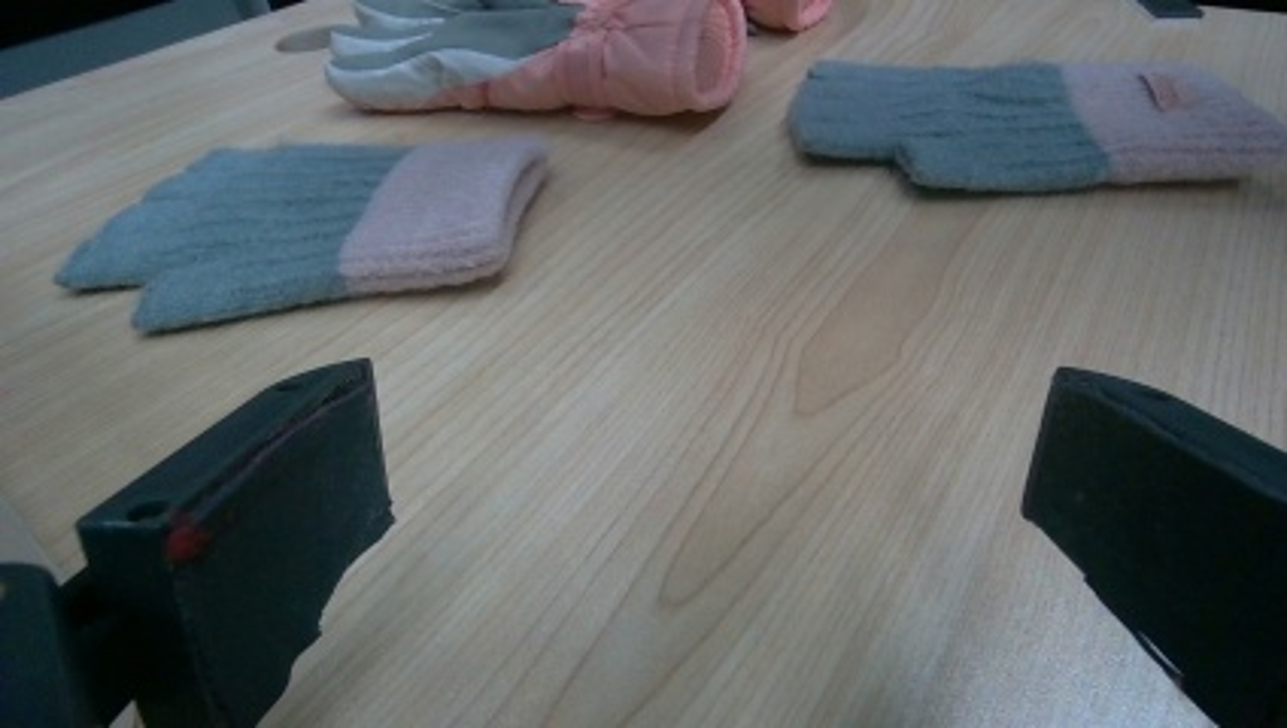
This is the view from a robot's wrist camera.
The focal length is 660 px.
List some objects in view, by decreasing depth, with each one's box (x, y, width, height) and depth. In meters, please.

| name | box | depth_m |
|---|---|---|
| blue and pink knit glove | [789, 61, 498, 130] | 0.242 |
| blue and pink knit glove | [55, 136, 491, 198] | 0.226 |

